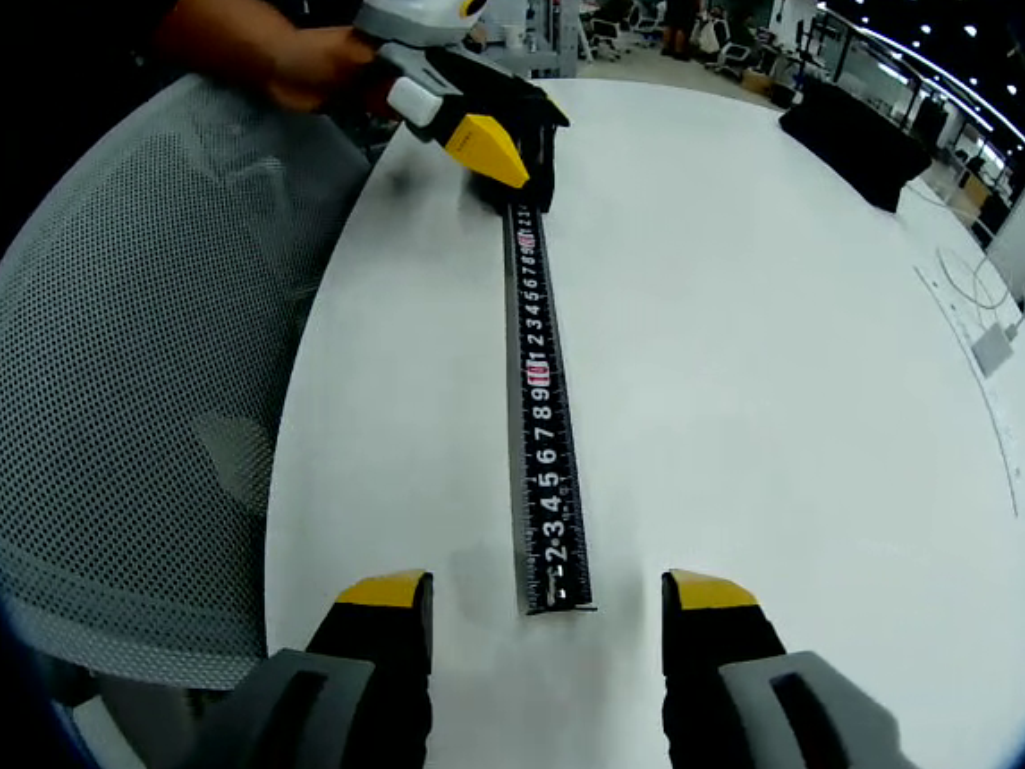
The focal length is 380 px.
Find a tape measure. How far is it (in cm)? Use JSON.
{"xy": [546, 485], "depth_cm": 14.5}
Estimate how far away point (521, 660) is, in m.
0.124
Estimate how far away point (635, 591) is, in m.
0.136
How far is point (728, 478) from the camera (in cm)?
15.6
